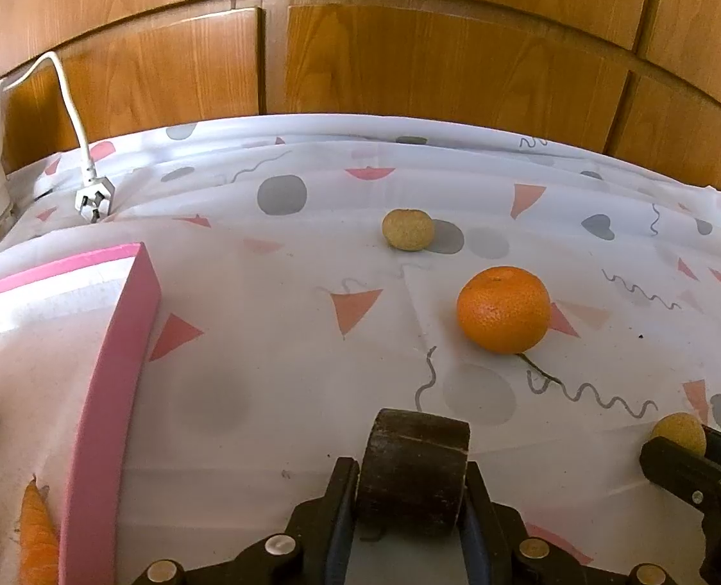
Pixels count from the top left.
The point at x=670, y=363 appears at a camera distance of 16.3 cm.
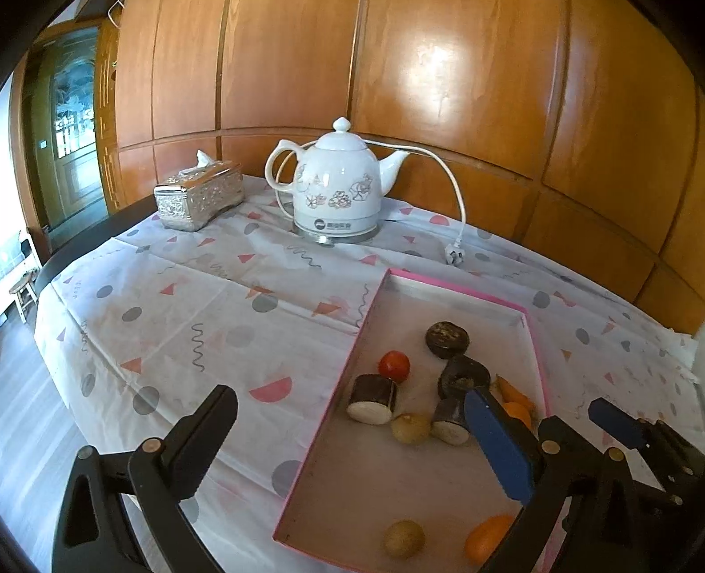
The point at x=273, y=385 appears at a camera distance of 21.5 cm.
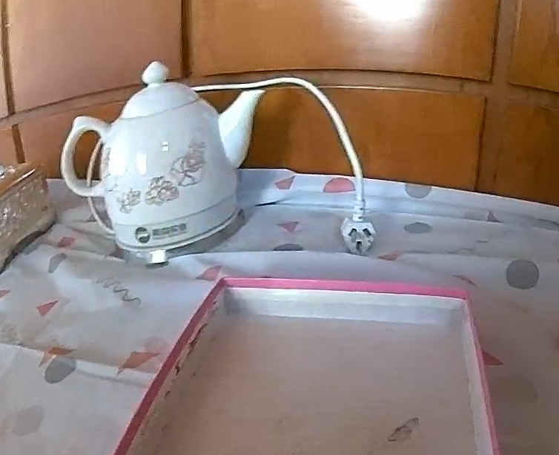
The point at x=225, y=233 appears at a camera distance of 48.8 cm.
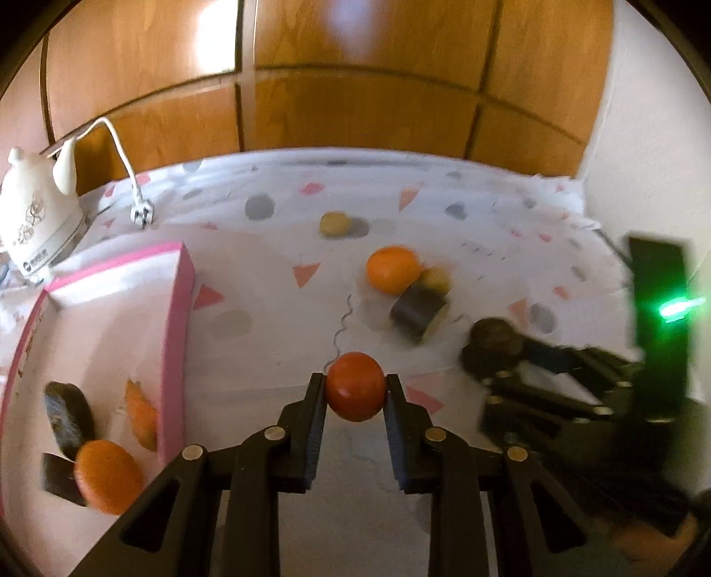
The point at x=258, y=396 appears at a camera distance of 14.1 cm.
